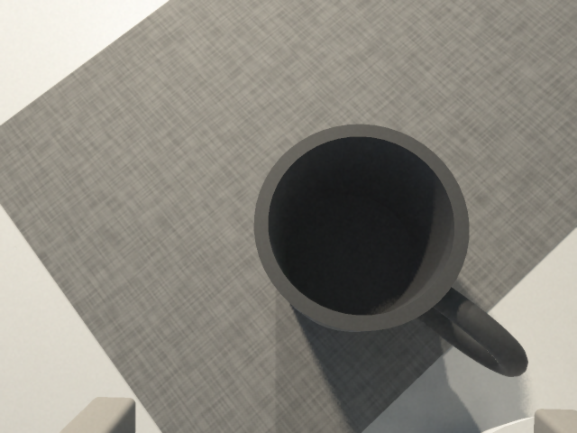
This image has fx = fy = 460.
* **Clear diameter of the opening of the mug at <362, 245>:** 6.4 centimeters
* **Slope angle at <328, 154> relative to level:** 89 deg
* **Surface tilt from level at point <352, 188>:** 88 deg
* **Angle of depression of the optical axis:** 74 deg
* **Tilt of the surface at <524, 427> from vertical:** 89 deg
